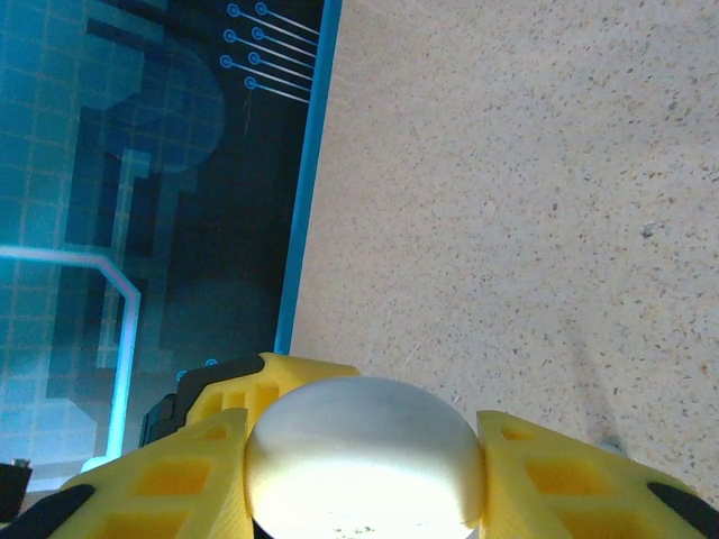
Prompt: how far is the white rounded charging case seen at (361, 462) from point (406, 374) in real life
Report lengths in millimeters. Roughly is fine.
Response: 349 mm

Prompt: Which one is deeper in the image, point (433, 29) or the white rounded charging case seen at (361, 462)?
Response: Point (433, 29)

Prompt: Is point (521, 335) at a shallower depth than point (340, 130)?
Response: Yep

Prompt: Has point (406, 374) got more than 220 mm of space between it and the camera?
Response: Yep

